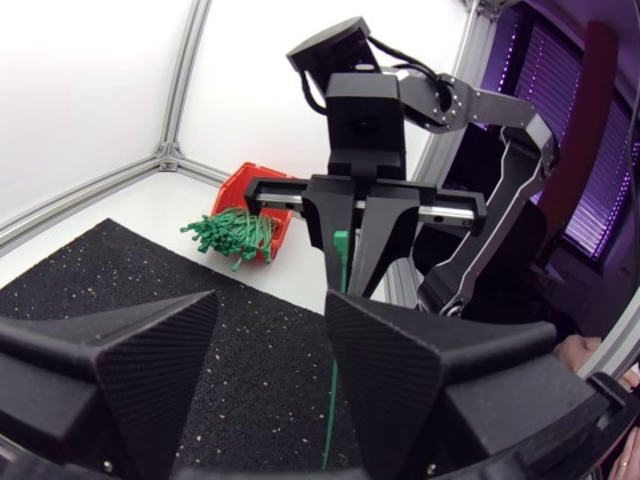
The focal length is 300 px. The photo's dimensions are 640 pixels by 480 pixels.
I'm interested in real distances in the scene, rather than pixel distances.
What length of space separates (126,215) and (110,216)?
1.45 inches

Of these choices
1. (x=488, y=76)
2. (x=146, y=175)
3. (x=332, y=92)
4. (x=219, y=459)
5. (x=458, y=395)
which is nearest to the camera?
(x=458, y=395)

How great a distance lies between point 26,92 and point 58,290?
339mm

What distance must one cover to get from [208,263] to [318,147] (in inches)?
17.09

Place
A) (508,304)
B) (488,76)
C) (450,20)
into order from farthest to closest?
(488,76) → (508,304) → (450,20)

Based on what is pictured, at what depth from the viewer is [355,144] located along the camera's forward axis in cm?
18.0

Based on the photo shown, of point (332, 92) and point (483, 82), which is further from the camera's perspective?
point (483, 82)

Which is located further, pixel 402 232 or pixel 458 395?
pixel 402 232

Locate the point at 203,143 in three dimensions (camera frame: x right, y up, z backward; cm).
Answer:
(-33.7, 28.3, -80.4)

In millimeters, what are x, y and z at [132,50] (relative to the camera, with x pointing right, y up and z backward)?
(-409, 432, -486)

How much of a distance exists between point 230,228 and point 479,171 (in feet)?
5.873

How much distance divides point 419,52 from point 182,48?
63.9cm

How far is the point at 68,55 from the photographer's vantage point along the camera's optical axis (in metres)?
0.323

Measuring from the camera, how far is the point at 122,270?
408mm

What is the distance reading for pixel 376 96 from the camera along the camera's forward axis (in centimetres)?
14.7

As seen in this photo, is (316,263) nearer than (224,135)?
Yes

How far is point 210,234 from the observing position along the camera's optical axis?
18.23 inches

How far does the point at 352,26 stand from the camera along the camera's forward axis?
0.171 metres

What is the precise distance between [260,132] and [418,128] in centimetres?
42.3

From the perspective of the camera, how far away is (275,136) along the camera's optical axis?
0.776 m

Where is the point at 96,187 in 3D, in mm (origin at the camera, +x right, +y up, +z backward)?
(-488, 111, -527)

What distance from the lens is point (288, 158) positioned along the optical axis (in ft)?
2.631

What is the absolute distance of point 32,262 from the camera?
32.9cm
